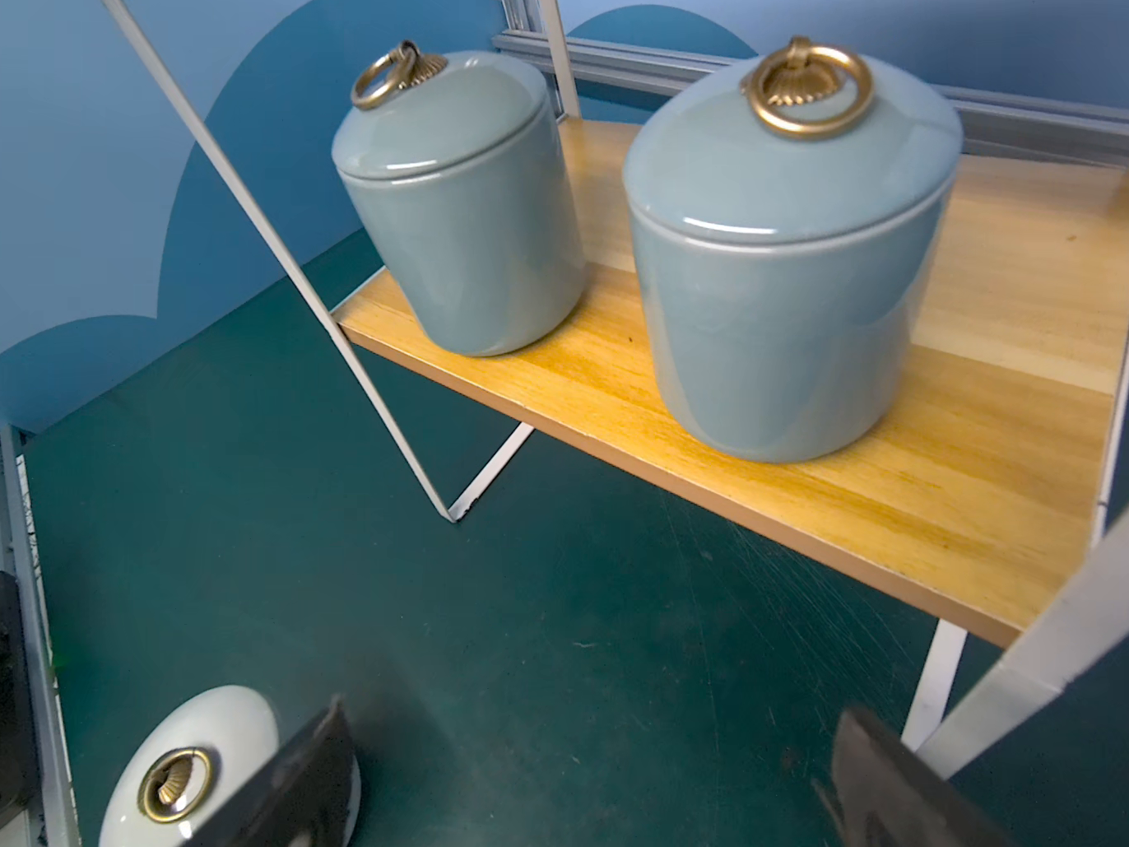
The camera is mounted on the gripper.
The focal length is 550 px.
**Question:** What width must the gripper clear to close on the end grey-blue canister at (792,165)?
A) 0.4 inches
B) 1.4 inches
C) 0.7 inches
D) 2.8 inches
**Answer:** D)

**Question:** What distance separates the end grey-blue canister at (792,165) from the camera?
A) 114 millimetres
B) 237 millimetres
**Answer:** A)

